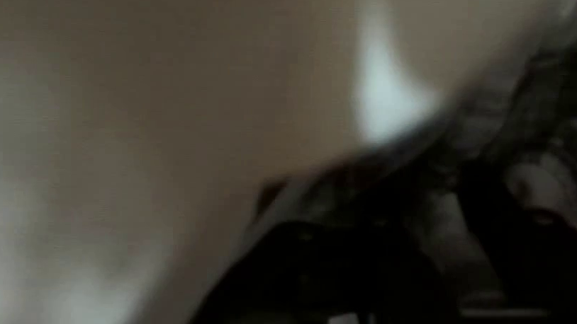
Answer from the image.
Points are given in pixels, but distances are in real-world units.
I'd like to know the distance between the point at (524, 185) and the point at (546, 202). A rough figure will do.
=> 1 cm
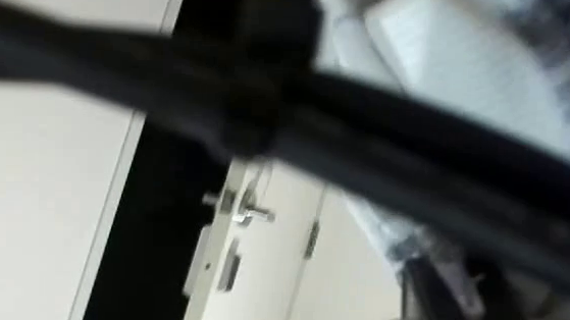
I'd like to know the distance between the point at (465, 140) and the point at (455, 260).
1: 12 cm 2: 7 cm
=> 2
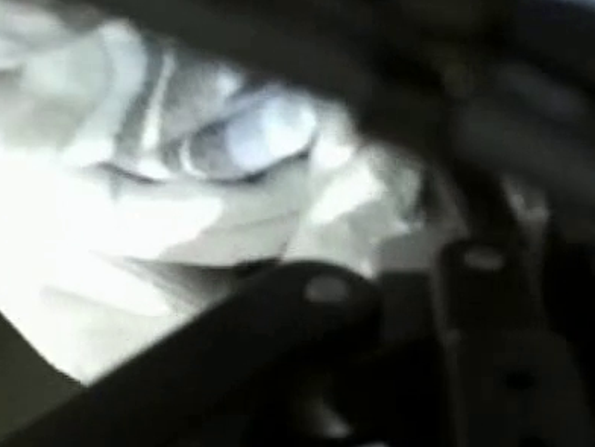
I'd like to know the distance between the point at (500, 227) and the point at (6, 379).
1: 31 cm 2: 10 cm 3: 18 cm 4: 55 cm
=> 3
